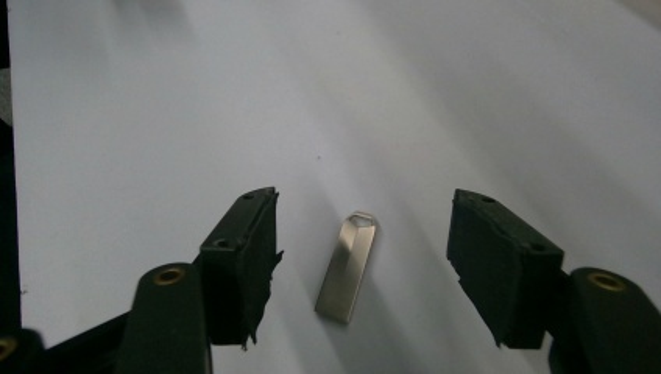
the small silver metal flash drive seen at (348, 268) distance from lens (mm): 118
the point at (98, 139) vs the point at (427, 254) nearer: point at (427, 254)
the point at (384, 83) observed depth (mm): 155
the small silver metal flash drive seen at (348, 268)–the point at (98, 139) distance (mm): 139
